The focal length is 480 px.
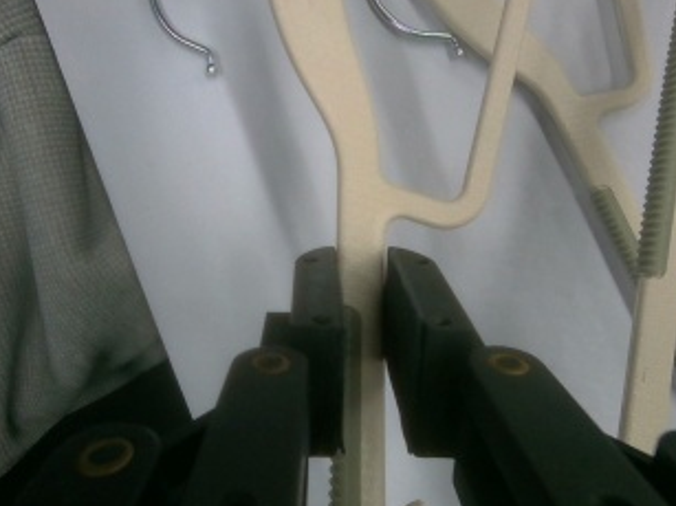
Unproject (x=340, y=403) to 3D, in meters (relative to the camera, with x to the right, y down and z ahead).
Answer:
(0.000, 0.024, 0.077)

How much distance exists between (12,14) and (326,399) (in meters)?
0.210

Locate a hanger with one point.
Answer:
(357, 174)

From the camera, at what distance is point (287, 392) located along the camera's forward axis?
0.208ft

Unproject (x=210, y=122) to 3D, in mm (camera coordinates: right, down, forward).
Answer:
(-42, -43, 157)

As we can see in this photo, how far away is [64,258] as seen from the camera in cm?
20.1

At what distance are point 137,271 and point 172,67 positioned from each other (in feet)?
0.226

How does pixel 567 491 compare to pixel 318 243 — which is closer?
pixel 567 491

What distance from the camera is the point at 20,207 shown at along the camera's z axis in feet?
0.695

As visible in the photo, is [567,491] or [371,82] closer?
[567,491]

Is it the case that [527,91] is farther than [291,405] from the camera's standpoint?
Yes

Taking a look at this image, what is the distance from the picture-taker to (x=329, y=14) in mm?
89

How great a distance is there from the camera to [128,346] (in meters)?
0.238

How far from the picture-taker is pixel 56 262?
20.1cm

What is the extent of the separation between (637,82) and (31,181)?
0.233m

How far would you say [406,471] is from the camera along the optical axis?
0.543 ft

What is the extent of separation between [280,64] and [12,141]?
12.5 cm

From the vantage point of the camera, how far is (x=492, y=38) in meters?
0.159
